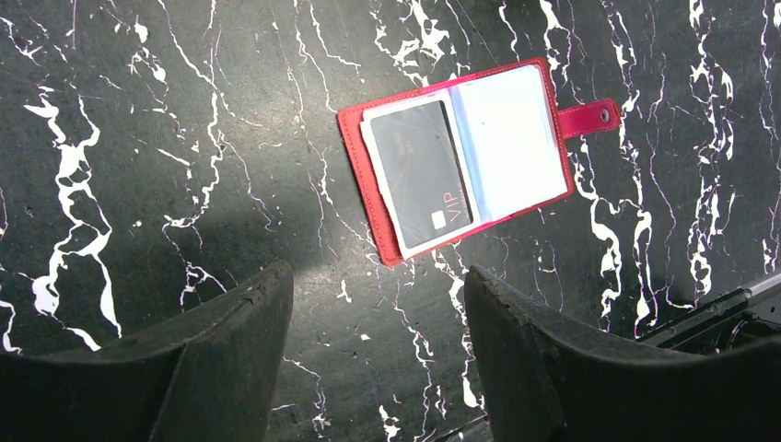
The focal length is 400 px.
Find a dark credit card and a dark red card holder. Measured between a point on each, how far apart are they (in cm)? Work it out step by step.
Dark credit card: pixel (413, 133), depth ≈ 25.3 cm
Dark red card holder: pixel (595, 117), depth ≈ 27.9 cm
Offset in the image plane ≈ 13.1 cm
Depth offset = 27.9 - 25.3 = 2.6 cm
Total distance = √(offset in the image plane² + depth offset²) = √(13.1² + 2.6²) = 13.4 cm
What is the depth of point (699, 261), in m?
0.363
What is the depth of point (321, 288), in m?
0.253
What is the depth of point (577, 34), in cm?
29.5
